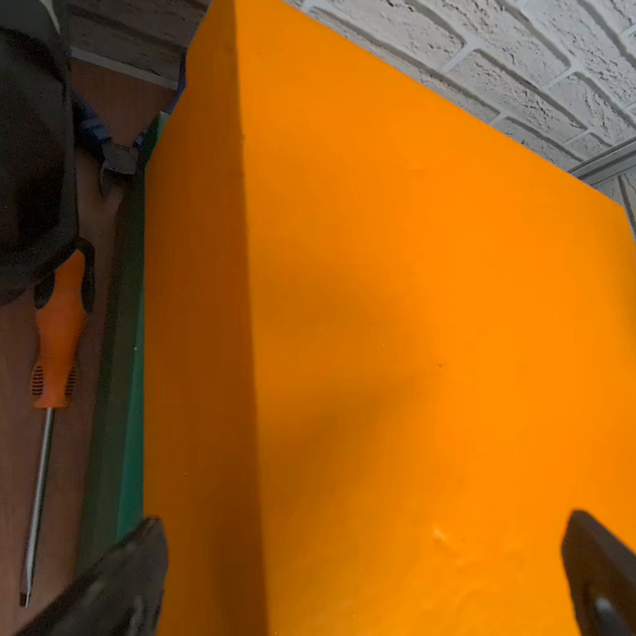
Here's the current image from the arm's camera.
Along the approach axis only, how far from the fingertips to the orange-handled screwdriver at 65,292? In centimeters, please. Around 16.2 cm forward.
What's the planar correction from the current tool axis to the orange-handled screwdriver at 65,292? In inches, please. The gripper should go 7.3 in left and 1.1 in down.
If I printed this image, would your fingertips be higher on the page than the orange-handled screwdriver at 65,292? No.
